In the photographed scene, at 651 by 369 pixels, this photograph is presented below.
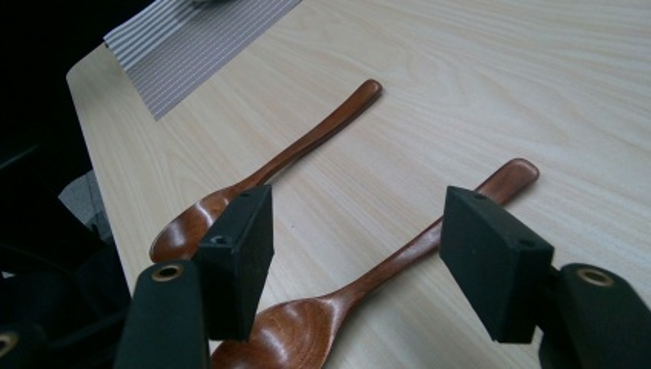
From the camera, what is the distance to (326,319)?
15.0 cm

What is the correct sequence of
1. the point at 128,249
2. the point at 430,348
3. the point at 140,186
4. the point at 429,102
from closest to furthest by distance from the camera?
1. the point at 430,348
2. the point at 429,102
3. the point at 128,249
4. the point at 140,186

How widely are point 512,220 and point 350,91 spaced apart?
0.182 m

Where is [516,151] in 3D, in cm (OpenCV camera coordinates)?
(9.8, -1.7, 17.1)

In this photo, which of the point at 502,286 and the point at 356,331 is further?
the point at 356,331

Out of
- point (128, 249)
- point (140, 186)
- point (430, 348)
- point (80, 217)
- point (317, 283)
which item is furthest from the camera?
point (80, 217)

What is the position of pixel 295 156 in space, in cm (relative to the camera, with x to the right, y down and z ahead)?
(-1.9, -1.8, 21.8)

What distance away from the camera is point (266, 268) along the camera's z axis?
0.094 m

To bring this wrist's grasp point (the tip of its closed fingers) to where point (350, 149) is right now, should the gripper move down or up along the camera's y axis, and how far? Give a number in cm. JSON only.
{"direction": "up", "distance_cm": 2.8}

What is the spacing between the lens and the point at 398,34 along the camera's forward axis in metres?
0.255

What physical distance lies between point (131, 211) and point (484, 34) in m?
0.290

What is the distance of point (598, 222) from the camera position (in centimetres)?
14.0

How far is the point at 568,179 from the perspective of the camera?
0.505 feet

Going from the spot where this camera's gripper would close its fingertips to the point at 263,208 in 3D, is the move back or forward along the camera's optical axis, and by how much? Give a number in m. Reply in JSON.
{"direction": "back", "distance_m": 0.018}

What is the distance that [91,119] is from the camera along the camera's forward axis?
1.258ft

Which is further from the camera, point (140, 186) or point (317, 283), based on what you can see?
point (140, 186)

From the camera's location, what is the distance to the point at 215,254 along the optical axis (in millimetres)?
71

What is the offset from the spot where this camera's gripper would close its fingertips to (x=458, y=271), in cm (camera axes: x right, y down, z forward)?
(2.7, 1.7, -2.2)

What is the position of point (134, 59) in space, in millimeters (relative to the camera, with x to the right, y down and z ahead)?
(-245, -161, 427)

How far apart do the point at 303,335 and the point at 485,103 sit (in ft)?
0.525

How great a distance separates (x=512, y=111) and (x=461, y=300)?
0.108 metres

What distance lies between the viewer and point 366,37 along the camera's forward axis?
268 millimetres

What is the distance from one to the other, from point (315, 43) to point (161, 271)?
265 millimetres

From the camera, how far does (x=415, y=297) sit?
15.2cm

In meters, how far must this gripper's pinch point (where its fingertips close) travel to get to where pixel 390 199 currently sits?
0.076

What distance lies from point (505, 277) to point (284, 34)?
30.8cm

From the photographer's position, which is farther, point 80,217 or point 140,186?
point 80,217
